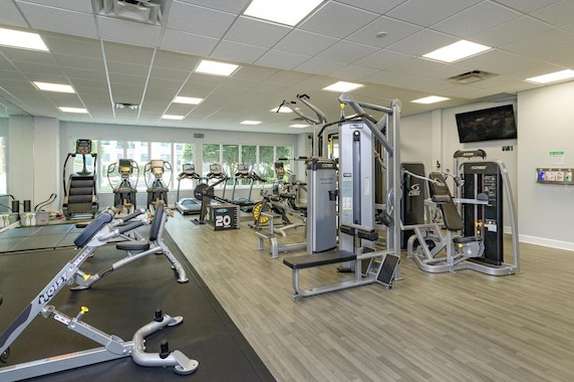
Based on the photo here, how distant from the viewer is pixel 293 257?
3.52 meters

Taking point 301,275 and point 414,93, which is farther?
point 414,93

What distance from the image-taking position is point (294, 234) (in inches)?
263

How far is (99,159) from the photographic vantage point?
10.7 m

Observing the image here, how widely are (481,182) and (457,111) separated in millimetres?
3827

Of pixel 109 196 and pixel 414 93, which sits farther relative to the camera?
pixel 109 196

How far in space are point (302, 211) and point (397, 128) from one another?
8.69ft

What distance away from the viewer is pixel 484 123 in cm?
692

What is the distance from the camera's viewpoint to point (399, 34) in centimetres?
354

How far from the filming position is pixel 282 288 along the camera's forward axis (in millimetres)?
3596

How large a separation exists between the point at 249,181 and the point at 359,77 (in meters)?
8.17

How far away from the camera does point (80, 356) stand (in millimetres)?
2084

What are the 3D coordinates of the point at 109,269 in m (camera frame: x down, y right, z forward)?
(0.89, -1.99, 3.61)

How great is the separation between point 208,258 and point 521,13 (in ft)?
15.0

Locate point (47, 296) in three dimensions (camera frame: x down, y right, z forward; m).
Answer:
(0.65, -1.49, 1.98)

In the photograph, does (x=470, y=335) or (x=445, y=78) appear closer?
(x=470, y=335)

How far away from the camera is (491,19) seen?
3204mm

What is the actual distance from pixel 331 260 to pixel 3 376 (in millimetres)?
2692

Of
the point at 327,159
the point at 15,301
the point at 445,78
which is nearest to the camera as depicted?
the point at 15,301

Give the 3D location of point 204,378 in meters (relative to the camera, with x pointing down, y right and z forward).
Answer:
(1.16, -0.52, 2.01)

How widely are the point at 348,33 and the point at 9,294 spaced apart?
4471 millimetres

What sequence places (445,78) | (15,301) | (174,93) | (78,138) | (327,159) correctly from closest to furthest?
(15,301) < (327,159) < (445,78) < (174,93) < (78,138)

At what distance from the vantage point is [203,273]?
406 centimetres
